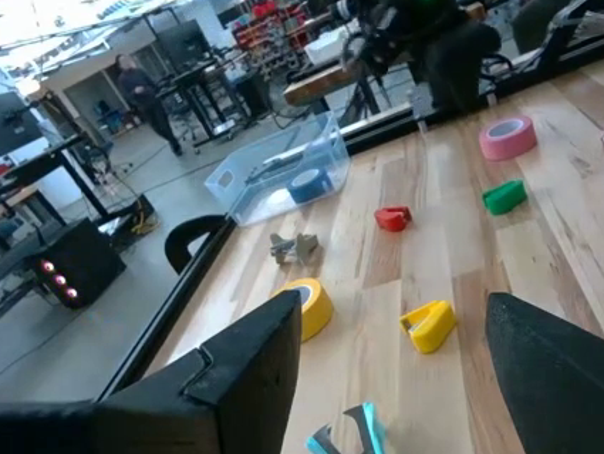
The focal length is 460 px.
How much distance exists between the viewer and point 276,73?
514.0cm

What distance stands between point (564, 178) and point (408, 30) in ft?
0.681

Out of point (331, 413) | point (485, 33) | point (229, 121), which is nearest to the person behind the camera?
point (331, 413)

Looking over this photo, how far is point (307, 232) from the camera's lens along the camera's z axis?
0.585 meters

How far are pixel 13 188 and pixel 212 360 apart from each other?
14.039 ft

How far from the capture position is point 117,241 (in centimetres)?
414.5

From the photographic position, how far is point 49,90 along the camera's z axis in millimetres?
4635

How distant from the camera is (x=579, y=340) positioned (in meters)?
0.073

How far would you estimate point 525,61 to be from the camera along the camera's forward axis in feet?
2.179

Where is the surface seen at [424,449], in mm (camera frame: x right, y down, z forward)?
(70, 128, 254)

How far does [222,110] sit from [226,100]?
0.136 metres

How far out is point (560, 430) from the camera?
0.071m

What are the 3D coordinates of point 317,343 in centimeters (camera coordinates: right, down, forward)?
(1.4, 9.8, 38.5)

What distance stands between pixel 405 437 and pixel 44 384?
2978 mm

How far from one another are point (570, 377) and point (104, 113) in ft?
18.242

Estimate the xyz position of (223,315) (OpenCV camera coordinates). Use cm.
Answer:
(-8.2, 9.5, 50.6)

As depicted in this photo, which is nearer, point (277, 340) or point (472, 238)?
point (277, 340)

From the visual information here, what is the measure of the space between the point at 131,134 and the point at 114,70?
67.7cm

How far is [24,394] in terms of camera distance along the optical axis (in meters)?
2.737

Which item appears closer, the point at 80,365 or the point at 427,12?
the point at 427,12

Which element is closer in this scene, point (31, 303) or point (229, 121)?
point (31, 303)

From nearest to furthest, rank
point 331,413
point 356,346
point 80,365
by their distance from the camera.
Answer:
1. point 331,413
2. point 356,346
3. point 80,365

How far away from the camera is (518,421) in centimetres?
8.7
